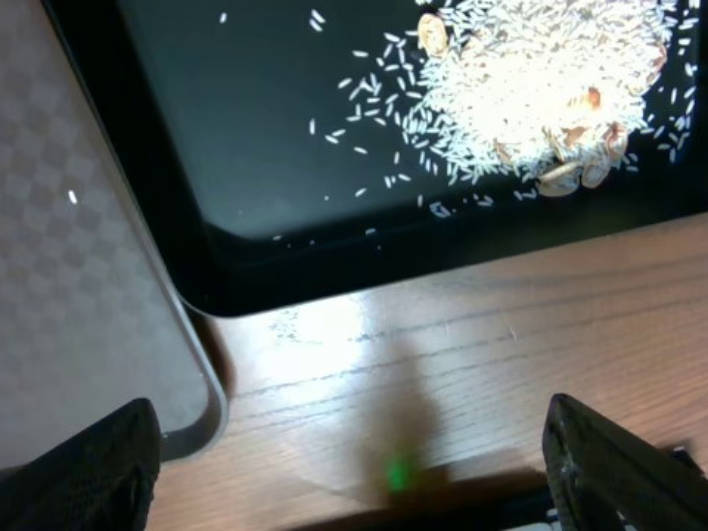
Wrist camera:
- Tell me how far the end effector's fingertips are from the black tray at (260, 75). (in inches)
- I estimate 7.1 inches.
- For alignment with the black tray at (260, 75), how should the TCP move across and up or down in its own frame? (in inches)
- Move 1.5 inches to the left and 2.3 inches up.
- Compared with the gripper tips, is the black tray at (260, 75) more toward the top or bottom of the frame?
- The black tray at (260, 75) is nearer the top of the frame than the gripper tips.
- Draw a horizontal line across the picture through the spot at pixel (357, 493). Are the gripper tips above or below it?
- In the picture, the gripper tips are above the spot at pixel (357, 493).
